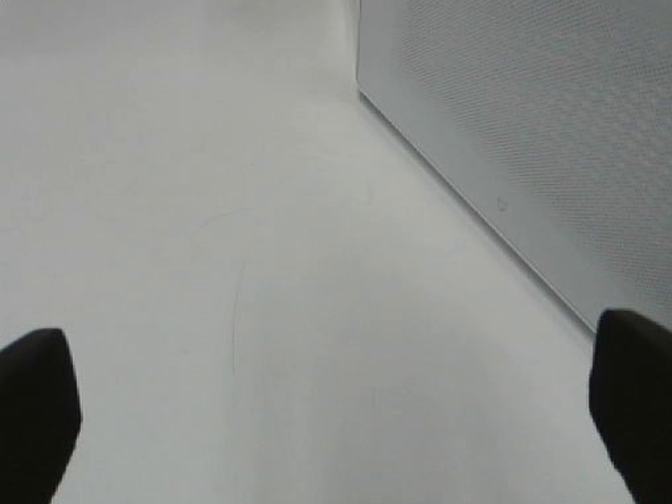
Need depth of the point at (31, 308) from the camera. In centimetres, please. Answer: 42.1 centimetres
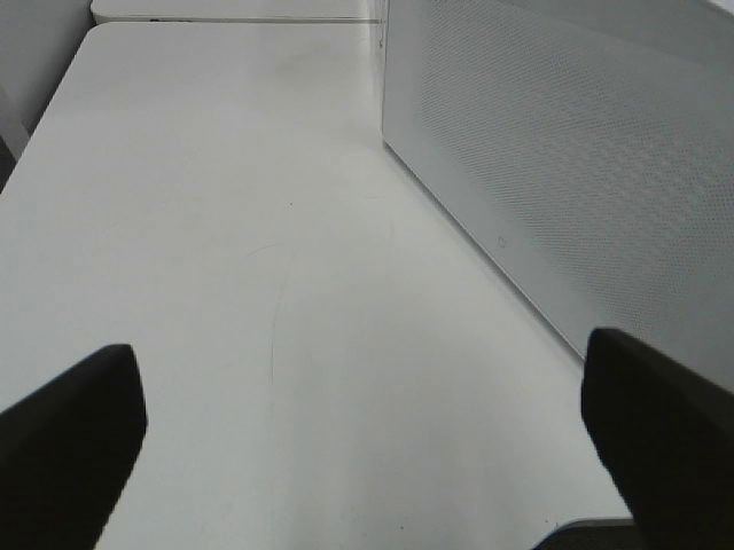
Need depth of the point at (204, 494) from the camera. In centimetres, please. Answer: 33.6 centimetres
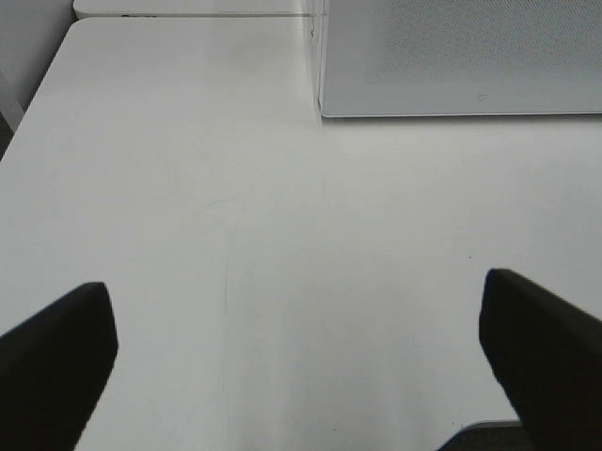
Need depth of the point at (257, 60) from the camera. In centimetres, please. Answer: 63.2 centimetres
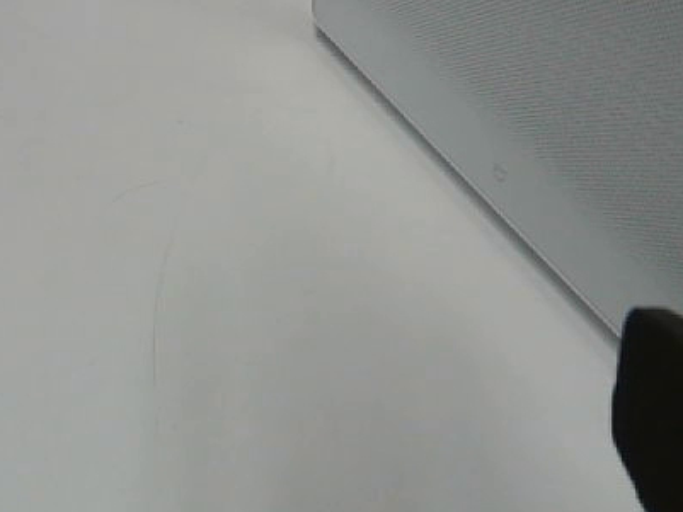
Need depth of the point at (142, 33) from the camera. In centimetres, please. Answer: 53.9 centimetres
